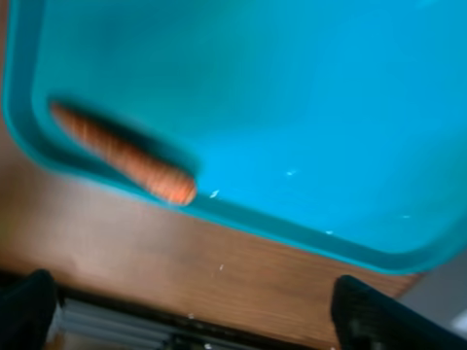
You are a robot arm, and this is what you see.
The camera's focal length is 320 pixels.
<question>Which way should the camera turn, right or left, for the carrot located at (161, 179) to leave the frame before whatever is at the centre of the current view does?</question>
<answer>right</answer>
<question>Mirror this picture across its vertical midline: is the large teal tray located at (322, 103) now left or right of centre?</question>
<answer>left</answer>
